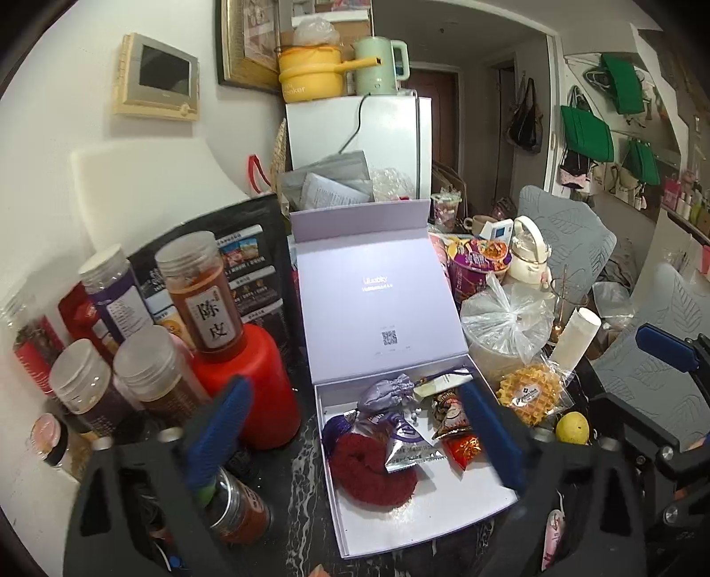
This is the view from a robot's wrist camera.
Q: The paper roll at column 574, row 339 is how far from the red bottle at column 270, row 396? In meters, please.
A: 0.436 m
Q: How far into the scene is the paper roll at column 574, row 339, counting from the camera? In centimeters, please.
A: 31.6 cm
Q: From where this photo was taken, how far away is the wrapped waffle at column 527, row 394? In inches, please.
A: 11.9 in
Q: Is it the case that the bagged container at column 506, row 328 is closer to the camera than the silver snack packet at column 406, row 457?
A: no
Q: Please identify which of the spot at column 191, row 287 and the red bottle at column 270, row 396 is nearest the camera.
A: the spot at column 191, row 287
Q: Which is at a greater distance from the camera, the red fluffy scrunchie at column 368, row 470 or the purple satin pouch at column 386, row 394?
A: the purple satin pouch
